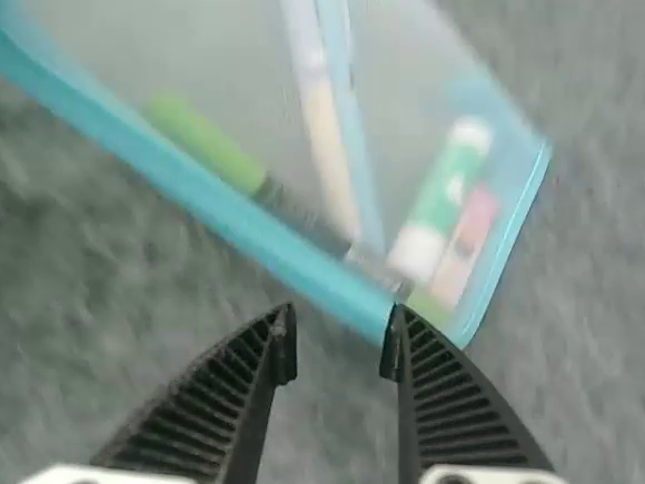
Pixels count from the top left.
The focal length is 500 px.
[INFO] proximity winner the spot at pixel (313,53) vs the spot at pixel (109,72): the spot at pixel (109,72)
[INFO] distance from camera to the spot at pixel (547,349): 0.233 m
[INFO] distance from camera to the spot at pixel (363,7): 0.267 m
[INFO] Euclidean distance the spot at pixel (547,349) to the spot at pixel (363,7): 0.198 m
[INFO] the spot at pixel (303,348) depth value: 0.204 m
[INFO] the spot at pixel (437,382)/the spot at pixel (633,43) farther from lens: the spot at pixel (633,43)
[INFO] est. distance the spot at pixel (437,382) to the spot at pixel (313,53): 0.175 m
